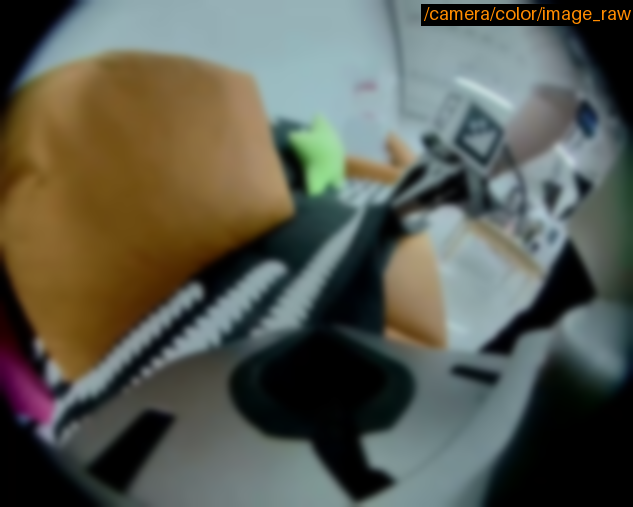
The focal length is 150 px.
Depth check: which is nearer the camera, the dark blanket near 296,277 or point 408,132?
dark blanket near 296,277

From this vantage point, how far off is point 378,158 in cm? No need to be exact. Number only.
108

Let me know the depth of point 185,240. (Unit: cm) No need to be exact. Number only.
15

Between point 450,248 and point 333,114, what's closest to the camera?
point 333,114

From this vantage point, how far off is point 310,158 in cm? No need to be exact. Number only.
47

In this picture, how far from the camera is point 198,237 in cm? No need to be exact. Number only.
16

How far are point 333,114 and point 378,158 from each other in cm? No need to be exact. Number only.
53

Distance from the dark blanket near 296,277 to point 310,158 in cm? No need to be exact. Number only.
43

